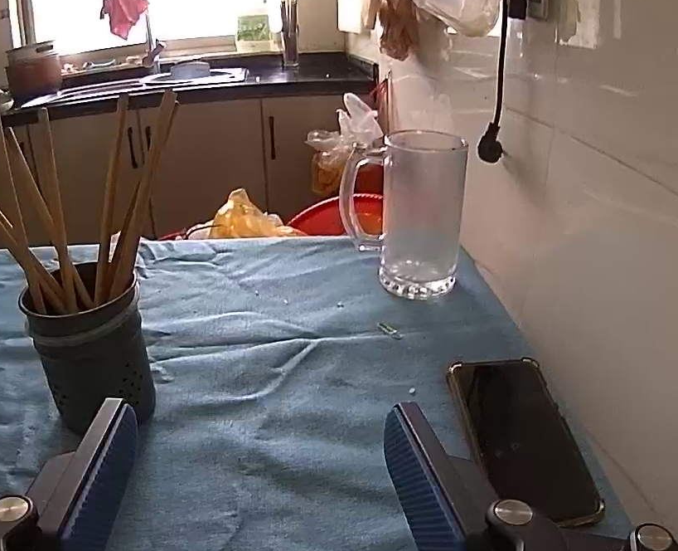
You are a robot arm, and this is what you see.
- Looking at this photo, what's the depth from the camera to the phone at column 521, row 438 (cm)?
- 32.5cm
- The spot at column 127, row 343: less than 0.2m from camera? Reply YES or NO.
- NO
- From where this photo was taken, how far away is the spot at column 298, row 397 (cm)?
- 36.7cm
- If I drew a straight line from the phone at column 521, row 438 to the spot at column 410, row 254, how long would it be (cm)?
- 22.2cm
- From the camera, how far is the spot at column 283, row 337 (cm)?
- 43.2cm
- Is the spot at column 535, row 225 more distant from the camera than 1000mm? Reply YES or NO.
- NO
